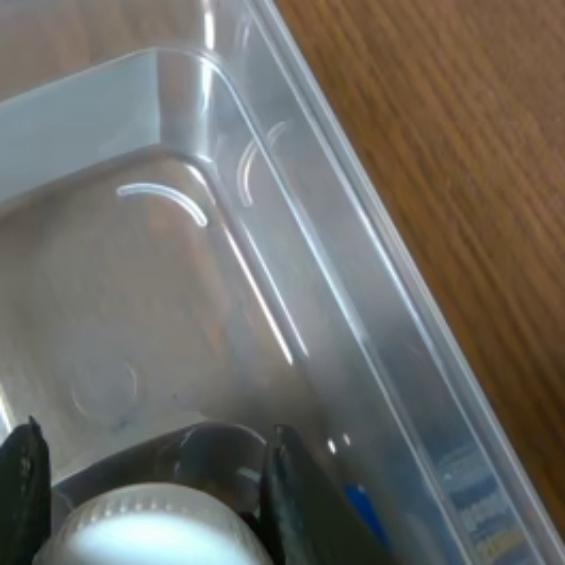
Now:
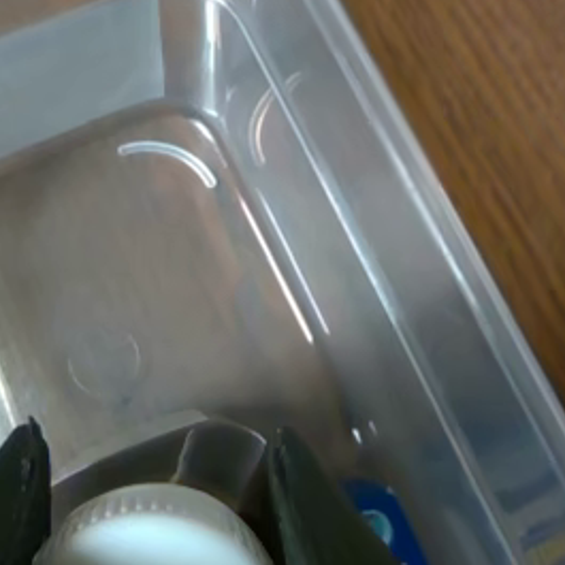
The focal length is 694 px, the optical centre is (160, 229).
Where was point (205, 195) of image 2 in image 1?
[197, 232]
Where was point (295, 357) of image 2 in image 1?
[278, 379]
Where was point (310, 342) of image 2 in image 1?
[291, 366]
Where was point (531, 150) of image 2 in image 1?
[495, 192]
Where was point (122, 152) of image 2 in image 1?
[121, 193]
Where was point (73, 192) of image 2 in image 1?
[75, 230]
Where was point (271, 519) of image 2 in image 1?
on the gripper
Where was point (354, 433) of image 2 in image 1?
[330, 445]
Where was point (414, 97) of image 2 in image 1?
[388, 143]
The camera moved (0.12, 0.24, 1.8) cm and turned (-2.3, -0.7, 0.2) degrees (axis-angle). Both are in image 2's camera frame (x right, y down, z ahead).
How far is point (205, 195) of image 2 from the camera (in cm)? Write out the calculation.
In image 1: (197, 232)
Lens distortion: small
Without the rotation = (197, 232) rotated by (2.3, 0.7, -0.2) degrees = (205, 204)
Disparity in y = 204 - 195 = 9 px, too small to triangulate
Depth: about 20.8 cm
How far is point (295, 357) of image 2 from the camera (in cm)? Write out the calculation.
In image 1: (278, 379)
Lens distortion: small
Without the rotation = (278, 379) rotated by (2.3, 0.7, -0.2) degrees = (286, 350)
Disparity in x = 286 - 295 = -9 px, too small to triangulate
Depth: about 19.6 cm
